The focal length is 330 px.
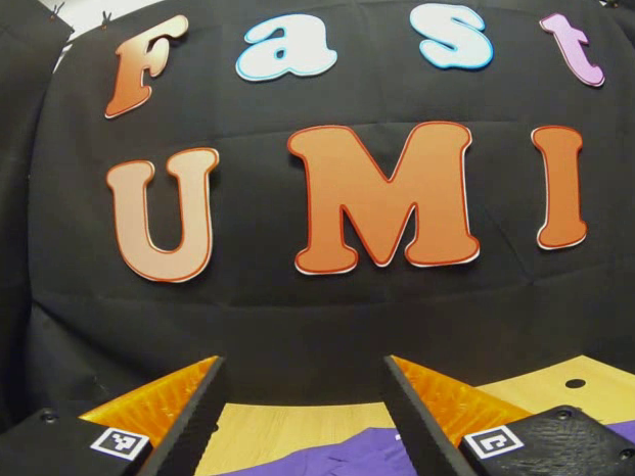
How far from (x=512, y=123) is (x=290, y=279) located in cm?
66.3

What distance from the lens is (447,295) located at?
2.215ft

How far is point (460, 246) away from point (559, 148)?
0.40m

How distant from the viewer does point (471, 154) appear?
25.37 inches

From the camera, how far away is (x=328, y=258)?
0.67 meters

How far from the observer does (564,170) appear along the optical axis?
620 mm

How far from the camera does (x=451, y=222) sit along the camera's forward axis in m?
0.65

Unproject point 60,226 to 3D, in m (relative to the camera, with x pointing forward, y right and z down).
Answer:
(0.725, -0.732, -0.026)

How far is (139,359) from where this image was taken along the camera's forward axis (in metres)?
0.75

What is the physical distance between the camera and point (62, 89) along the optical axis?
0.72m

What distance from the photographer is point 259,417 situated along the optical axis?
0.69 m

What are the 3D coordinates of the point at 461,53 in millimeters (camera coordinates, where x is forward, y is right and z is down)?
(636, 368, -514)

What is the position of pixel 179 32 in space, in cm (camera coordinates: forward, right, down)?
(71.2, -40.0, -67.9)

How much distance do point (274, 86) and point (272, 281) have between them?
0.51 metres

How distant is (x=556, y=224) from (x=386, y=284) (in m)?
0.46

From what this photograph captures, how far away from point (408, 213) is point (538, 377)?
0.64 m

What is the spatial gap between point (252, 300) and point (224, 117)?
1.575 ft

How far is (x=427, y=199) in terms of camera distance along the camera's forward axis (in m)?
0.65
